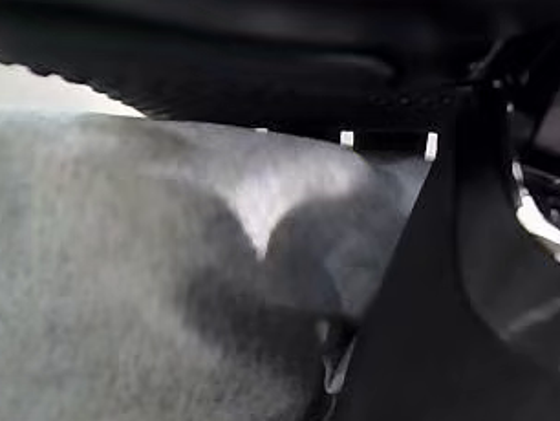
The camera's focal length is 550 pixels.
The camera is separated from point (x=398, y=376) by 0.092 m.
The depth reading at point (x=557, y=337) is 0.075 m.
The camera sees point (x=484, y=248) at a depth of 0.077 m.
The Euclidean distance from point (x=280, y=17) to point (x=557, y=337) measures 0.058 m.
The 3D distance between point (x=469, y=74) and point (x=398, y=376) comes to 0.051 m.
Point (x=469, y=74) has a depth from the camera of 0.076 m.
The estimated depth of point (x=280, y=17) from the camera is 0.066 m.
